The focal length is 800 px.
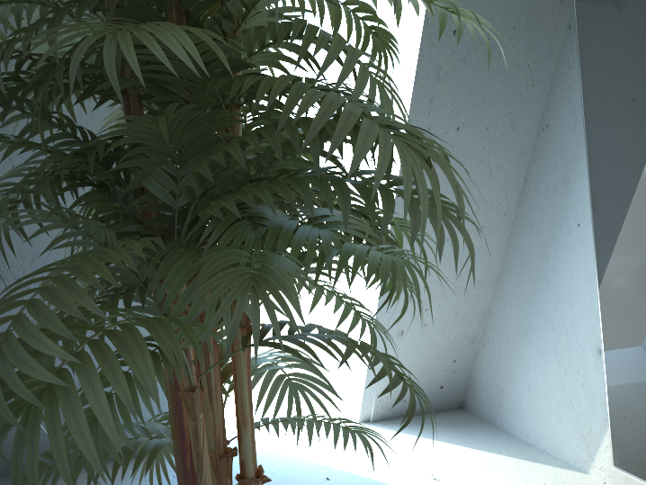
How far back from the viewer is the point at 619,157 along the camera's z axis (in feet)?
6.90

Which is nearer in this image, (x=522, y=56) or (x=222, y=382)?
(x=222, y=382)

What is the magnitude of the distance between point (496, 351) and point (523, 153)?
2.56 ft

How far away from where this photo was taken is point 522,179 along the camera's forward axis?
2591mm

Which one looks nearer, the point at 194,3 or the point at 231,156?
the point at 231,156

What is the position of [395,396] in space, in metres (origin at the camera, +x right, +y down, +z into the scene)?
(0.28, 0.59, 3.12)

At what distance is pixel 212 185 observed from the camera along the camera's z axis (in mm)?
1014

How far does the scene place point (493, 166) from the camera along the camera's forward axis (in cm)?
253

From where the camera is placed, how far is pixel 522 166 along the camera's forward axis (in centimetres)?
256

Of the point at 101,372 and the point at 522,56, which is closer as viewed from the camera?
the point at 101,372

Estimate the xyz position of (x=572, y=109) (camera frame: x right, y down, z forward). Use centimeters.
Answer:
(71, -38, 229)

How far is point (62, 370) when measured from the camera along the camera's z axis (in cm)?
73

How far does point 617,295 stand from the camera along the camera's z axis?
2.17 meters

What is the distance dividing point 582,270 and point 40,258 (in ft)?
5.15

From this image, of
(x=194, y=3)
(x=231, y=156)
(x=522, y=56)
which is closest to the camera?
(x=231, y=156)

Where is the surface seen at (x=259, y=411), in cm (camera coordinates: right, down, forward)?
(-26, 69, 330)

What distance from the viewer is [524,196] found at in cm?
261

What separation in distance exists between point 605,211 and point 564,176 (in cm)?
22

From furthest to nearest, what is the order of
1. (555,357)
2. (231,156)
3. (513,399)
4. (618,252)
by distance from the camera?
(513,399), (555,357), (618,252), (231,156)

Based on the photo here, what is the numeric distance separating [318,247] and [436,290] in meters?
1.89

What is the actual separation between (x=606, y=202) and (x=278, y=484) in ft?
4.26

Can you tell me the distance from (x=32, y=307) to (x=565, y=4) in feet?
6.28

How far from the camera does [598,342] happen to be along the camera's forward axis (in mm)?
2283
